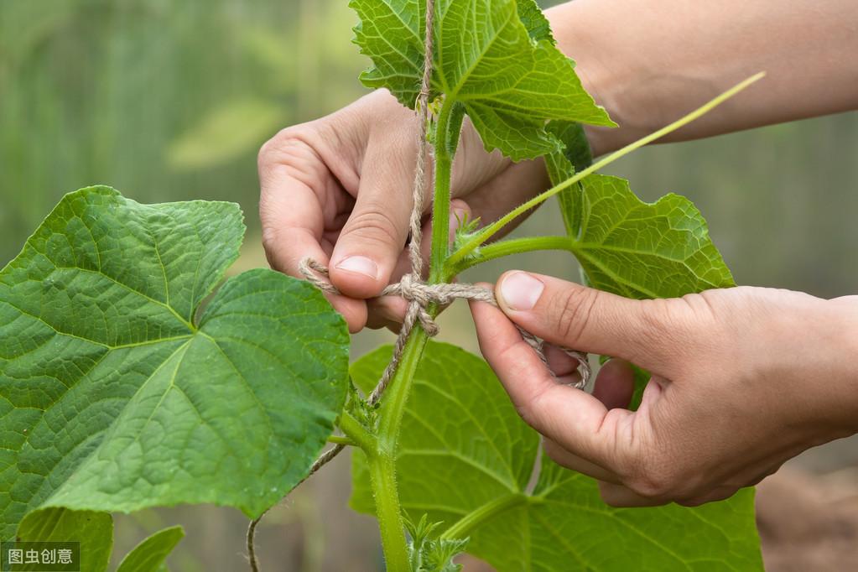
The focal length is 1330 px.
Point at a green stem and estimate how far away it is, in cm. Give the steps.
Position in the image: (591, 169)
Edge pixels: (447, 260), (761, 72)
Size in the image = sqrt((761 - 447)**2 + (260 - 72)**2) = 366 px
True size ~ 12.4 cm
Depth = focal length * true size / size in the image = 1330 * 12.4 / 366 = 45.1 cm
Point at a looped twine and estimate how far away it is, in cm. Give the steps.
Position in the image: (440, 299)
Edge pixels: (299, 265), (587, 360)
Size in the image = sqrt((587 - 299)**2 + (360 - 265)**2) = 303 px
True size ~ 10.8 cm
Depth = focal length * true size / size in the image = 1330 * 10.8 / 303 = 47.4 cm
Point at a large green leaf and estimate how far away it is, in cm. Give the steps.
Position in the image: (631, 231)
Edge pixels: (546, 161), (728, 287)
Size in the image = sqrt((728 - 546)**2 + (287 - 161)**2) = 221 px
True size ~ 8.1 cm
Depth = focal length * true size / size in the image = 1330 * 8.1 / 221 = 48.7 cm
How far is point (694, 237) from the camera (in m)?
0.47
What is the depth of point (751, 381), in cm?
47.2
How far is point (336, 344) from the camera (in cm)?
41.2
